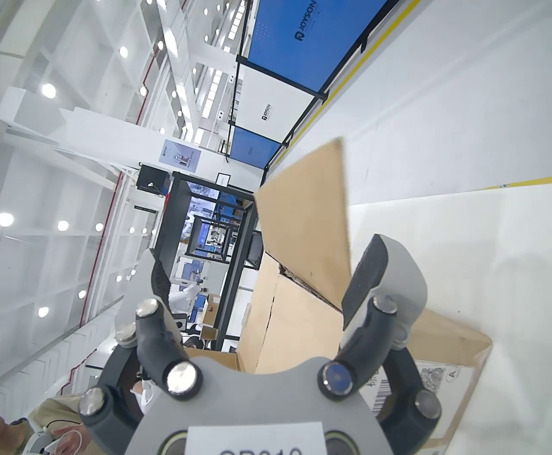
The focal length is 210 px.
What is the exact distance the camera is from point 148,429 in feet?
0.18

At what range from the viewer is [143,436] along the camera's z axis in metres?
0.05
